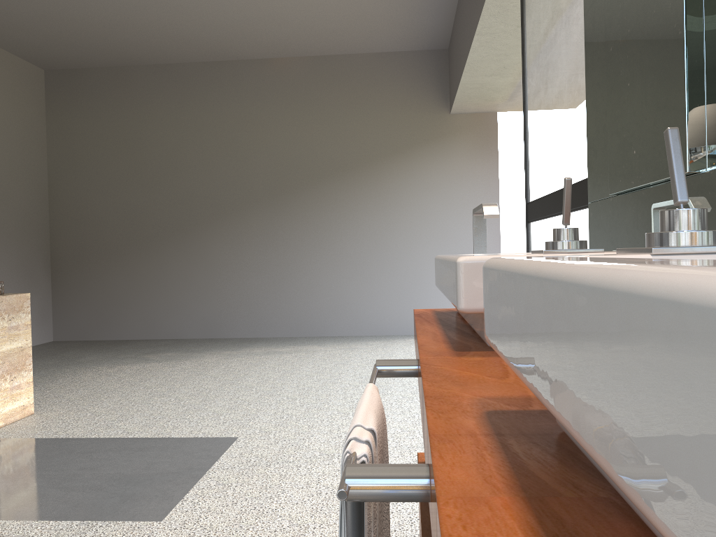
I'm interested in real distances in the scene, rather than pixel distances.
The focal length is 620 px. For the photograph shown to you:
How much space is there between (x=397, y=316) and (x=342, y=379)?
2.34m

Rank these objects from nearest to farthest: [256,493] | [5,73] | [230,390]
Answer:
[256,493]
[230,390]
[5,73]

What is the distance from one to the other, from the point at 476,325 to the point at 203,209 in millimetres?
5953

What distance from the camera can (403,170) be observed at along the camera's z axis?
21.5 feet

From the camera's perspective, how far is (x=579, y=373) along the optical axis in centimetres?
27

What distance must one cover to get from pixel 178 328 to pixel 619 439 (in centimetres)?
689

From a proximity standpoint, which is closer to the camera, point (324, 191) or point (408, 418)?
point (408, 418)

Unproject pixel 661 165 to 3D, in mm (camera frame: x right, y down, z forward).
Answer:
(547, -175, 1119)

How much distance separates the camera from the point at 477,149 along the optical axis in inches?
256

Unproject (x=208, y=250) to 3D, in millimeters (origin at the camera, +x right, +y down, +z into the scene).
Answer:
(-1621, -126, 6732)

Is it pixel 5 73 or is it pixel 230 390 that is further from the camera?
pixel 5 73

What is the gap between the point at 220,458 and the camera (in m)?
2.68

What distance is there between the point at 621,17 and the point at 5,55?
656 cm

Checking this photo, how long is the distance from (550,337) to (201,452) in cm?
269

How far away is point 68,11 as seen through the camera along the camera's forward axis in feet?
17.3

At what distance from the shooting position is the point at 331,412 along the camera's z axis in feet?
11.2

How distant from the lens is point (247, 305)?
6710mm

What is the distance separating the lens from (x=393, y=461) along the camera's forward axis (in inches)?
102

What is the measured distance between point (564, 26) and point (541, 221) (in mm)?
3090

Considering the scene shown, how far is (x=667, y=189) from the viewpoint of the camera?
44.8 inches

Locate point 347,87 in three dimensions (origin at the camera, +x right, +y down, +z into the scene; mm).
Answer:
(-115, -1863, 6593)

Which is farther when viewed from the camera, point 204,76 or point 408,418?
point 204,76

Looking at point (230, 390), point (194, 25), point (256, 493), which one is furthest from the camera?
point (194, 25)
